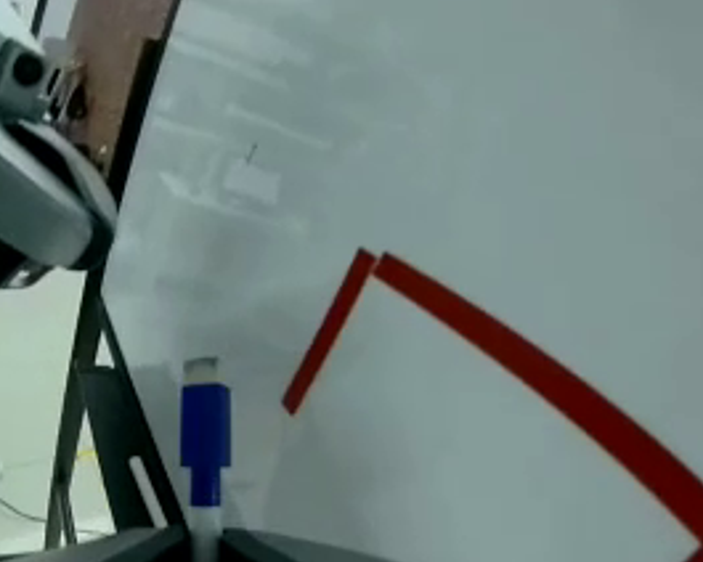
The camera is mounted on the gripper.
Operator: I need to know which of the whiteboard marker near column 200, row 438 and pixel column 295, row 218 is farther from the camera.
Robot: pixel column 295, row 218
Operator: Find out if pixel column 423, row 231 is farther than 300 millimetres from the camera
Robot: No.
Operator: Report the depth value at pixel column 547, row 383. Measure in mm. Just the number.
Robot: 112
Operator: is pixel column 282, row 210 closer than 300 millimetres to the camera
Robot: Yes.
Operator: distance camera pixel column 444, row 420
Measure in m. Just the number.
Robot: 0.130
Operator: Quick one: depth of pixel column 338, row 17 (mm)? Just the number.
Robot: 189
